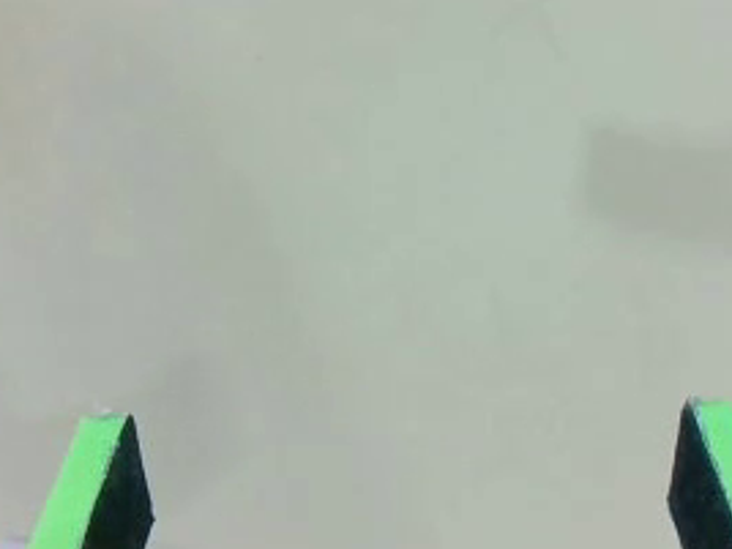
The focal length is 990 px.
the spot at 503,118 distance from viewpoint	36.1cm.
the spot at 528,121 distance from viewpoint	35.8cm.
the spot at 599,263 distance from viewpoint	36.0cm.
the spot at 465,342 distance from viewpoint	38.3cm.
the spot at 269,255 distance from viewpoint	40.4cm.
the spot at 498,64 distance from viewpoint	35.7cm.
